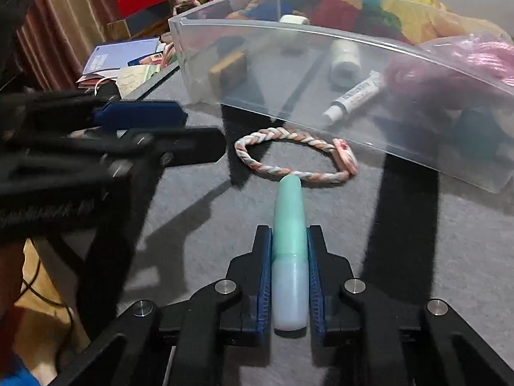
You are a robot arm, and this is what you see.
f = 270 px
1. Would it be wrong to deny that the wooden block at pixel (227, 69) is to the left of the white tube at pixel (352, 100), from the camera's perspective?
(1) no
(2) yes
2
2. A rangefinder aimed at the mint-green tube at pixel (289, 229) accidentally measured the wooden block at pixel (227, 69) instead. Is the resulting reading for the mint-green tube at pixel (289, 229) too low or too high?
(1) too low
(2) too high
2
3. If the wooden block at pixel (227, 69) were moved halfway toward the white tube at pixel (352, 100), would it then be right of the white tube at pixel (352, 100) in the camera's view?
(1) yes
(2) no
2
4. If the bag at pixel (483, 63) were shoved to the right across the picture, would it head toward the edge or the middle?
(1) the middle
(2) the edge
2
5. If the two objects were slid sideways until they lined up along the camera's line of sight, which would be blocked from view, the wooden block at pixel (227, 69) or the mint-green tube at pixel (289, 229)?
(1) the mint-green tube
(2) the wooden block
2
